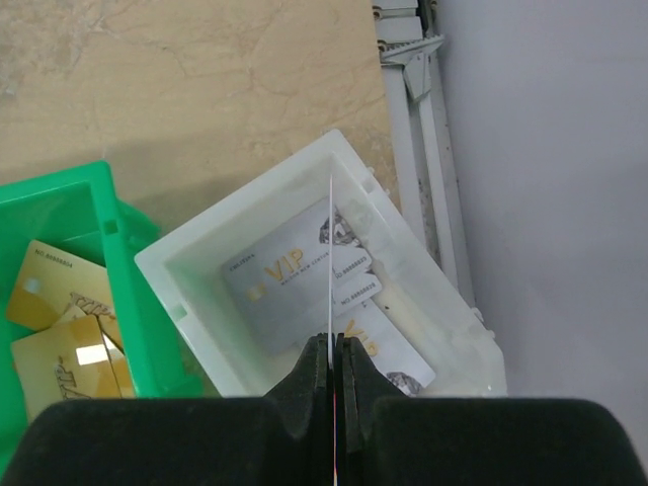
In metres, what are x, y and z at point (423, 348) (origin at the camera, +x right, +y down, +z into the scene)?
(0.065, 0.069, 0.281)

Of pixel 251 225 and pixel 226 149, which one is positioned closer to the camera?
pixel 251 225

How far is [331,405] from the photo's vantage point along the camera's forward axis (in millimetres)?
87

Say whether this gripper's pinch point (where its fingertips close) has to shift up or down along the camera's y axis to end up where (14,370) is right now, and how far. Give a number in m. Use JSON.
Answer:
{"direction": "down", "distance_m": 0.041}

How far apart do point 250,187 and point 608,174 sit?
0.538 ft

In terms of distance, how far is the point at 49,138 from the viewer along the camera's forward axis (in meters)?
0.309

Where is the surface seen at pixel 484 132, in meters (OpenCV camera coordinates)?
(0.110, -0.076, 0.297)

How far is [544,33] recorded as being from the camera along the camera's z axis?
217 mm

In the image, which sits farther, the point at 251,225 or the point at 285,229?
the point at 285,229

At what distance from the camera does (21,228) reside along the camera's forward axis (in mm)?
253

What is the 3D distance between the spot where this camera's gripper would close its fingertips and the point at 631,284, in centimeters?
12.4

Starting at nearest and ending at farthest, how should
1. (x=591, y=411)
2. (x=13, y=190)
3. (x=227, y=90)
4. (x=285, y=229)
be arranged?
(x=591, y=411) → (x=13, y=190) → (x=285, y=229) → (x=227, y=90)

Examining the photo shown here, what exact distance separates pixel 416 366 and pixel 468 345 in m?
0.068

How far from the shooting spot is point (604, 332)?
0.621 ft

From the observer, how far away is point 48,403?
0.889 ft

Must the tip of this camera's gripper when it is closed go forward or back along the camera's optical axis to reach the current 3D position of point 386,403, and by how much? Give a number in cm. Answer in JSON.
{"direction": "back", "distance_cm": 11.0}

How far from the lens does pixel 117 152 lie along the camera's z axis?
30.8 centimetres

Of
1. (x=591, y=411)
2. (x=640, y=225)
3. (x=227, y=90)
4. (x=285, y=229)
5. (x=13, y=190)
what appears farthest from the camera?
(x=227, y=90)

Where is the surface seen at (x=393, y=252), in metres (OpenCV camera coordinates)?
(0.036, 0.005, 0.229)

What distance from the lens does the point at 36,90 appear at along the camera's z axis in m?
0.315

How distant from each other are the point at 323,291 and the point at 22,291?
0.189m

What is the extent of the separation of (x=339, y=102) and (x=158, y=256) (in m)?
0.175

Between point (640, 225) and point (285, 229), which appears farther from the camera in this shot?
point (285, 229)

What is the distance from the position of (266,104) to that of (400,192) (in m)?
0.116

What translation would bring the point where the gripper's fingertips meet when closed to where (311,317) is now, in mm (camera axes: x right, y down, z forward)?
(-12, 10, 139)

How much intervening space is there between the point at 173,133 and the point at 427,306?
0.694 feet

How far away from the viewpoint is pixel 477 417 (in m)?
0.033
